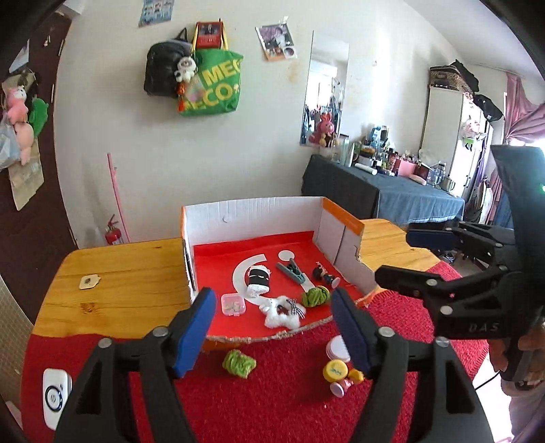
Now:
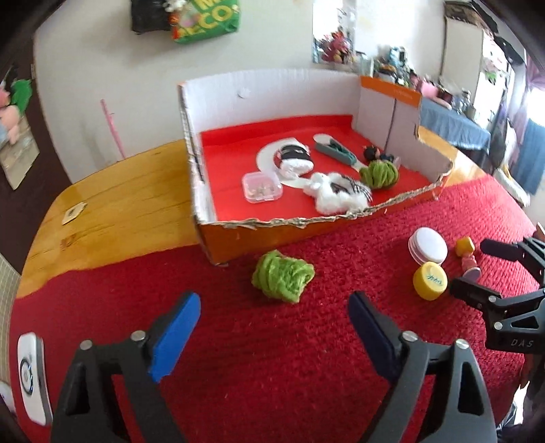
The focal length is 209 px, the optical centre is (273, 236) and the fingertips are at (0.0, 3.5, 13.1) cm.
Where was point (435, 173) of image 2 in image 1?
[366, 287]
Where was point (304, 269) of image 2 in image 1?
[249, 362]
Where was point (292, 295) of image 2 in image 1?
[242, 375]
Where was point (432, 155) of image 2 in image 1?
[366, 273]
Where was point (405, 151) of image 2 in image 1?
[348, 268]
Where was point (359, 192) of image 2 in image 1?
[294, 314]
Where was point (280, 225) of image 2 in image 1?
[237, 342]
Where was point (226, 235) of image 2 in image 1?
[210, 342]
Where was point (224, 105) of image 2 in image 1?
[213, 226]
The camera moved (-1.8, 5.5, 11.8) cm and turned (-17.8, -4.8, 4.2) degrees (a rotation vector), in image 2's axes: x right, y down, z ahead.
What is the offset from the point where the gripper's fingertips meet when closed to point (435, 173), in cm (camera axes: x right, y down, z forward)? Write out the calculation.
In image 1: (366, 287)
Lens distortion: too large to triangulate
Depth by eye ≈ 19.7 cm
Right of the camera ≈ 20.6 cm
Down from the camera ≈ -8.0 cm
Offset = (right, down, depth) − fingertips = (20.6, -8.0, 19.7) − (0.0, 3.5, 13.1) = (20.6, -11.5, 6.6) cm
Would closing now pinch that exact spot? no
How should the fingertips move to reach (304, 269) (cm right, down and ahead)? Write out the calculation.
In image 1: (249, 362)
Lens distortion: too large to triangulate
Depth by eye ≈ 12.3 cm
Right of the camera = (x − centre x) × depth / focal length = (304 − 273) × 12.3 / 209 = 1.8 cm
Down from the camera = (y − centre y) × depth / focal length = (269 − 236) × 12.3 / 209 = 1.9 cm
Offset = (right, down, depth) − fingertips = (1.8, 1.9, 12.3) − (0.0, 3.5, 13.1) = (1.8, -1.6, -0.8) cm
Would closing now pinch that exact spot? maybe
